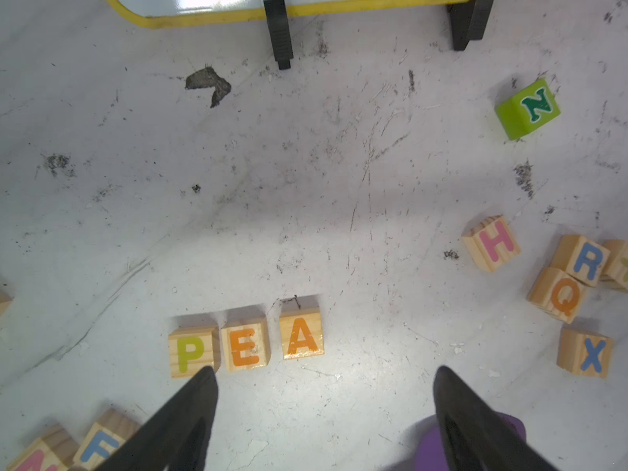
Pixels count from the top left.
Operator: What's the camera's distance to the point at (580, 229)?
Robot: 20.7 cm
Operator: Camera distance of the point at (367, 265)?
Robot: 20.7 cm
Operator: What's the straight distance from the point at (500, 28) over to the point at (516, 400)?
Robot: 28.5 cm
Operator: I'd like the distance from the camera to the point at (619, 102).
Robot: 20.4 cm
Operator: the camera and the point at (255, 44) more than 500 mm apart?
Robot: no
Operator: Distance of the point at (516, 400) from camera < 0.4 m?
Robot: yes
